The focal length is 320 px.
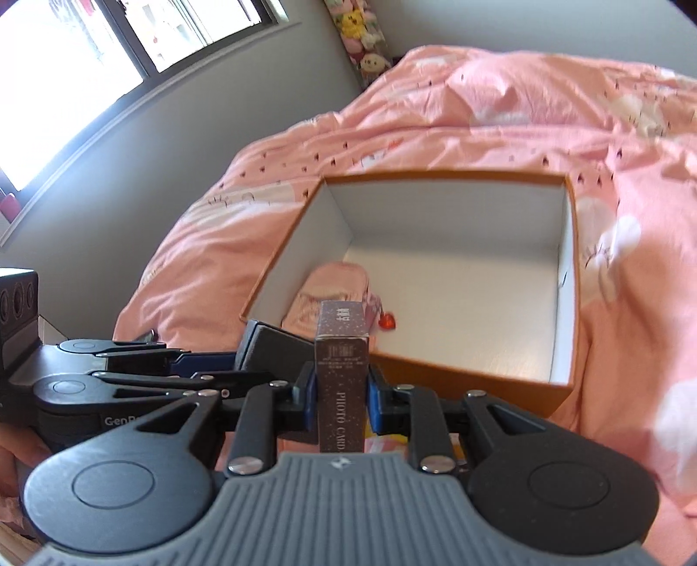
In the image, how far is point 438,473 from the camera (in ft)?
0.176

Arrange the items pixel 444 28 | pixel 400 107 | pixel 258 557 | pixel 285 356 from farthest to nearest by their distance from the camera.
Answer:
pixel 444 28 → pixel 400 107 → pixel 285 356 → pixel 258 557

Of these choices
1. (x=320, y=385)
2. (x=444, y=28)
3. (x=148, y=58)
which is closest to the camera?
(x=320, y=385)

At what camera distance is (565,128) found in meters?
0.412

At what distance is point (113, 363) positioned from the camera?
0.534 feet

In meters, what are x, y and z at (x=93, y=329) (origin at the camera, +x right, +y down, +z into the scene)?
(-1.122, 0.162, 1.148)

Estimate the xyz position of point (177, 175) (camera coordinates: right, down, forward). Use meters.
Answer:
(-0.737, -0.527, 1.262)

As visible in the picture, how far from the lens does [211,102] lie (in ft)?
4.116

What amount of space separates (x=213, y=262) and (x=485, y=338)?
13.29 inches

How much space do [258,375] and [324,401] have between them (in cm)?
7.7

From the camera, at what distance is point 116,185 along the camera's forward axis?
1.064m

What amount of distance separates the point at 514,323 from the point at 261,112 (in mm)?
1613

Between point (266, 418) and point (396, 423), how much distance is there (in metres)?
0.037

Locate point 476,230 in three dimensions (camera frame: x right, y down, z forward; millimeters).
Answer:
(164, -78, 373)

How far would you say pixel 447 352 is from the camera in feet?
1.085

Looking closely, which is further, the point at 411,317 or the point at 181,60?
the point at 181,60

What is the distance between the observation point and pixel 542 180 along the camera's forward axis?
10.69 inches

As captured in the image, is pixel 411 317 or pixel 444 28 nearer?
pixel 411 317

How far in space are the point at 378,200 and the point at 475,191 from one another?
0.409 ft

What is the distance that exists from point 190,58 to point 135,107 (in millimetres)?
387

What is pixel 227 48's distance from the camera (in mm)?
1193

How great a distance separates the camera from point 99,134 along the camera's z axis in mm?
923

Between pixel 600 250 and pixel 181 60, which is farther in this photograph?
pixel 181 60
